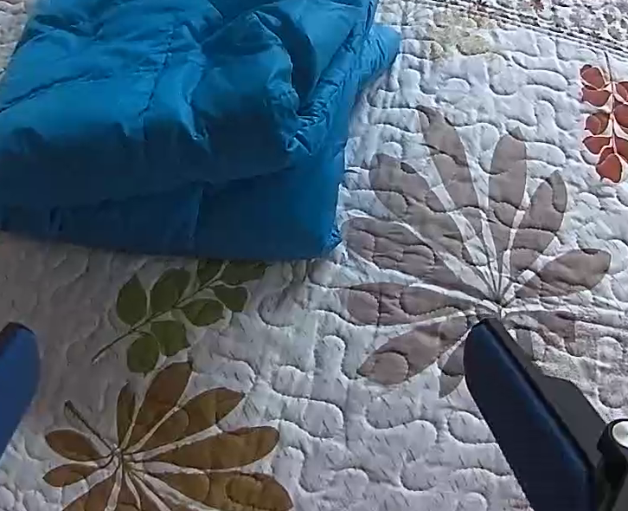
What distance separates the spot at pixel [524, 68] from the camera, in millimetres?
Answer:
352 mm
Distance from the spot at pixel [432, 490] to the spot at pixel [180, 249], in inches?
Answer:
7.6 in
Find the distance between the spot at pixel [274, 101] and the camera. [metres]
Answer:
0.211 m
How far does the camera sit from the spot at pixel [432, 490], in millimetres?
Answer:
257 mm
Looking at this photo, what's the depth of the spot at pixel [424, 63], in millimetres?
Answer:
356 mm
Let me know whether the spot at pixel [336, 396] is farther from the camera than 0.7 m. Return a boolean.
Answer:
false
